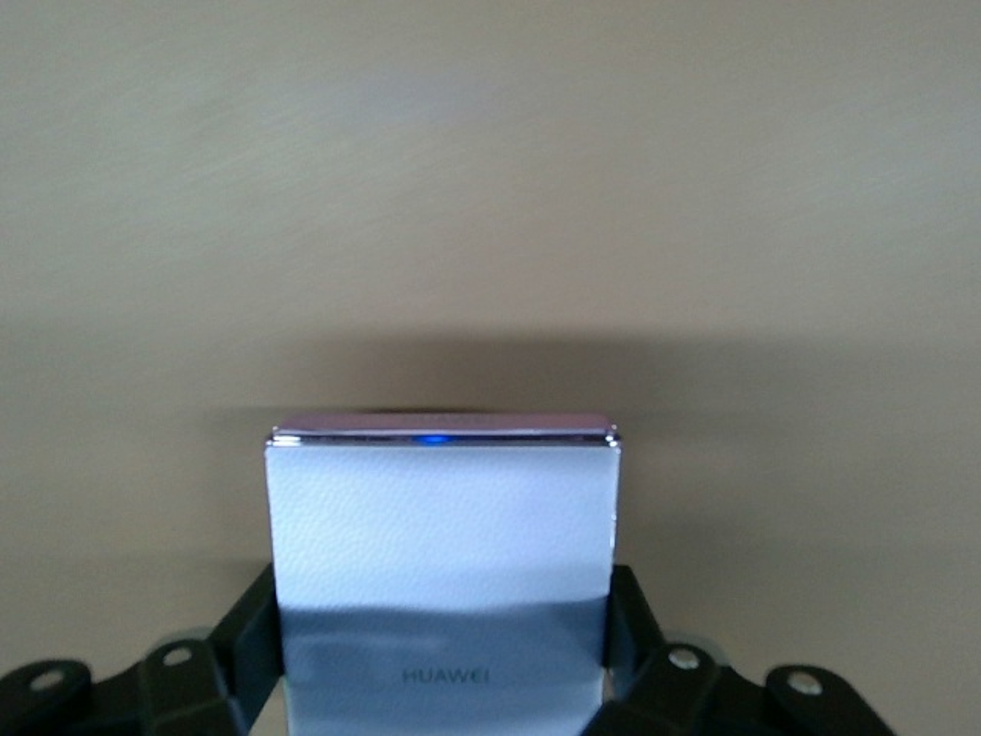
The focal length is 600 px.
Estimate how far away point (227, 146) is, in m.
0.149
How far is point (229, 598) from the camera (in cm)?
16.8
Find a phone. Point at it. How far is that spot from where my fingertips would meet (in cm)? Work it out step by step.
Where the fingertips would meet: at (455, 586), depth ≈ 16.4 cm
Phone: at (445, 540), depth ≈ 12.7 cm
Forward = object depth - fingertip depth = 12.7 - 16.4 = -3.7 cm
Right of the fingertips ≈ 0.0 cm
Down from the fingertips ≈ -2.3 cm
Total distance = √(forward² + right² + down²) = √((-3.7)² + 0.0² + (-2.3)²) = 4.4 cm
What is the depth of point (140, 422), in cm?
15.8
